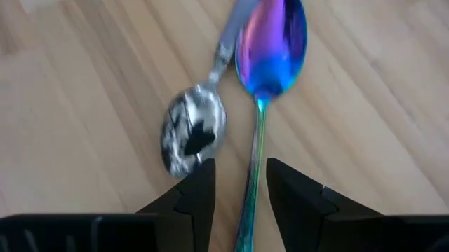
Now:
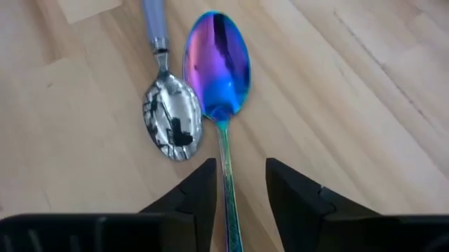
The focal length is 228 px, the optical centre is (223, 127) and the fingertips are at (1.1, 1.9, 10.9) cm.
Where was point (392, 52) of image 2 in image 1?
[384, 45]
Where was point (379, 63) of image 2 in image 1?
[368, 57]
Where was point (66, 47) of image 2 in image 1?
[24, 41]
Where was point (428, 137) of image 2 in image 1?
[413, 138]
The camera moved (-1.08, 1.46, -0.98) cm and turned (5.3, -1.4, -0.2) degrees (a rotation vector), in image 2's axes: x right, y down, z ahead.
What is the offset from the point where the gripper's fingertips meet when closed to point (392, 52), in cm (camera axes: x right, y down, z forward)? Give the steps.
Same point in image 1: (384, 45)
Lens distortion: small
Corrected for the turn = (384, 45) rotated by (-5.3, 1.4, 0.2) degrees = (388, 67)
Parallax in y = 67 - 52 = 15 px
Pixels from centre = 67 - 127 = -60 px
Depth = (focal length * move down - pixels from centre * move ahead) / parallax = (228 * 1.46 - (-60) * (-0.98)) / 15 = (332.88 - 58.8) / 15 = 274.08 / 15 = 18.3 cm
Right of the camera: about 13.8 cm
Down from the camera: about -6.2 cm
From the fingertips = (right, down, depth) - fingertips = (13.8, -6.2, 18.3) - (1.1, 1.9, 10.9) = (12.7, -8.1, 7.4) cm
Would the fingertips close on that exact spot? no
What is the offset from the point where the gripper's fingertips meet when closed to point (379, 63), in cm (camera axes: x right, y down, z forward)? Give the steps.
Same point in image 1: (368, 57)
Lens distortion: small
Corrected for the turn = (368, 57) rotated by (-5.3, 1.4, 0.2) degrees = (373, 79)
Parallax in y = 79 - 63 = 16 px
Pixels from centre = 79 - 127 = -48 px
Depth = (focal length * move down - pixels from centre * move ahead) / parallax = (228 * 1.46 - (-48) * (-0.98)) / 16 = (332.88 - 47.04) / 16 = 285.84 / 16 = 17.9 cm
Right of the camera: about 12.4 cm
Down from the camera: about -5.1 cm
From the fingertips = (right, down, depth) - fingertips = (12.4, -5.1, 17.9) - (1.1, 1.9, 10.9) = (11.3, -7.0, 7.0) cm
Would the fingertips close on that exact spot? no
